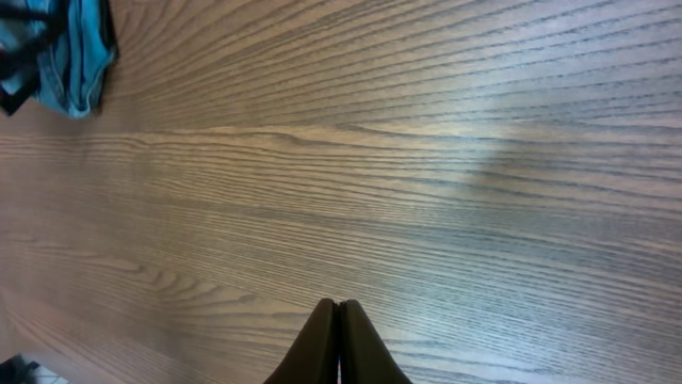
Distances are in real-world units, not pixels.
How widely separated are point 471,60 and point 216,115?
223 millimetres

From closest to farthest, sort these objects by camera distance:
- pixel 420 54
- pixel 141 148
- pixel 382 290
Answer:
pixel 420 54, pixel 382 290, pixel 141 148

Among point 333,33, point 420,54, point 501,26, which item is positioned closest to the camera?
point 501,26

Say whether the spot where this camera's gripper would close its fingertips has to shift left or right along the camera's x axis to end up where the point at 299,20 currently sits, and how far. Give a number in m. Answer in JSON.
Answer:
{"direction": "left", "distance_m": 0.029}

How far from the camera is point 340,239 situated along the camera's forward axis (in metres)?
0.286

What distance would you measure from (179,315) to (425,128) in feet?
1.175

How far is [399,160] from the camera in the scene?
24.9cm

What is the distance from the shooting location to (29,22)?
0.993 feet

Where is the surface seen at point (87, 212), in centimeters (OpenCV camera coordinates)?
(-33.6, 3.0, 46.1)

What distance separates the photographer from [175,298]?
408mm

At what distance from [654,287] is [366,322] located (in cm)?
21.2

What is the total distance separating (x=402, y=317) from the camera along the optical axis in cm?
27.3

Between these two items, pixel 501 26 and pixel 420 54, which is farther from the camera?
pixel 420 54

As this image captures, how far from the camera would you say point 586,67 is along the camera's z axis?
0.190 m

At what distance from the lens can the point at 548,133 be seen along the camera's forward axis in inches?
8.03

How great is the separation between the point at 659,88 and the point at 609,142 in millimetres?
33

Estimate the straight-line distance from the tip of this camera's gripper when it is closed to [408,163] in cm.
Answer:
16.9

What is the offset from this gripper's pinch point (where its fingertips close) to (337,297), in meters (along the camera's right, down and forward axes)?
(0.000, 0.057, 0.203)

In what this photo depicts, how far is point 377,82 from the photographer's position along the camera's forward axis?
245 mm

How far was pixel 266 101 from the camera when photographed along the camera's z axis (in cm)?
29.2

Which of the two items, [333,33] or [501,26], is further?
[333,33]

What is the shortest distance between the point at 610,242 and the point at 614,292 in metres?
0.031

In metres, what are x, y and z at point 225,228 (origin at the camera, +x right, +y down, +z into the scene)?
(-0.112, 0.038, 0.345)

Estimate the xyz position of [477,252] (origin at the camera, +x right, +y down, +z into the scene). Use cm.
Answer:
(9.6, 4.2, 23.6)

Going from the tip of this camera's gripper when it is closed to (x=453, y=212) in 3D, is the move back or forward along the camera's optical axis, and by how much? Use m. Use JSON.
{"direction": "forward", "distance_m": 0.144}

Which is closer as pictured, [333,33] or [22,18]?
[333,33]

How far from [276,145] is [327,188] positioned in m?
0.059
